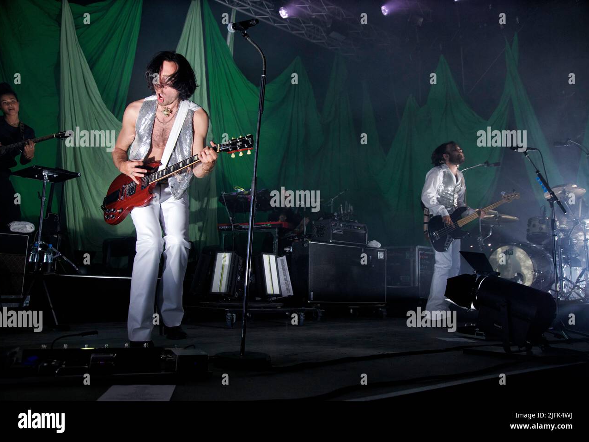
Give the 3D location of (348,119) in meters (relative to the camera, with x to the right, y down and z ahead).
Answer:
(0.87, -1.62, 7.10)

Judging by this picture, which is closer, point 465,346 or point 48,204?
point 465,346

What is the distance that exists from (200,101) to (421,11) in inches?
149

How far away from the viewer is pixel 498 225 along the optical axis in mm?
6429

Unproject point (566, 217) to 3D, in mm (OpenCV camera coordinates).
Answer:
(3654, -46, 5928)

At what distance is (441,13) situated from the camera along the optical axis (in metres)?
7.03

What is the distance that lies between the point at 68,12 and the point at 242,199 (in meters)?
3.08

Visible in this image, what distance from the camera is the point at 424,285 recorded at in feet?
19.9

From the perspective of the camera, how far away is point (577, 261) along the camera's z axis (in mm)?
5982

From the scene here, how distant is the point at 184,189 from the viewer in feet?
8.10

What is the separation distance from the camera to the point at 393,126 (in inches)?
291

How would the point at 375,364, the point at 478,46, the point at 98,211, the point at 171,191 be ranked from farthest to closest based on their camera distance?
the point at 478,46 > the point at 98,211 > the point at 171,191 > the point at 375,364

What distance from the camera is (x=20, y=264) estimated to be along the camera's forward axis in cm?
349

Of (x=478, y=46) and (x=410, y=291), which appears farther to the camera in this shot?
(x=478, y=46)

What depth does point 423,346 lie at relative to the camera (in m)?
2.60

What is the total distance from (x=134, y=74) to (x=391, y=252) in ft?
14.0

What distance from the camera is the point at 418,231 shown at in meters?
6.90

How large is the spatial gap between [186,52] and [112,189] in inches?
154

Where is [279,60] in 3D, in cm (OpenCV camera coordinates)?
(-23, -250, 689)

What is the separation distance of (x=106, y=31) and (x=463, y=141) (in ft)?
17.4

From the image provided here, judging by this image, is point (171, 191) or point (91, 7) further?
point (91, 7)

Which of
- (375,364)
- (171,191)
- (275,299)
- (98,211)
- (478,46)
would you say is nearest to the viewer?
(375,364)

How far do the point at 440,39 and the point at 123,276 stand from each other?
623cm
